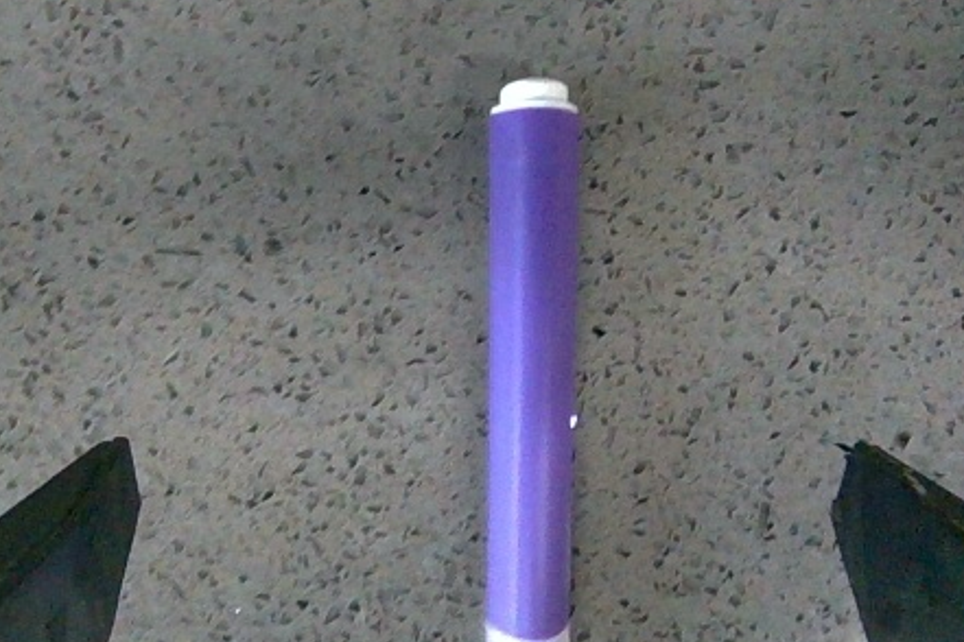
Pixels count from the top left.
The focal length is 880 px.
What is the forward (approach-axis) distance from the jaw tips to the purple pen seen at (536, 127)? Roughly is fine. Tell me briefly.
About 7 cm.
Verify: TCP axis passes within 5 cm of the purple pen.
yes
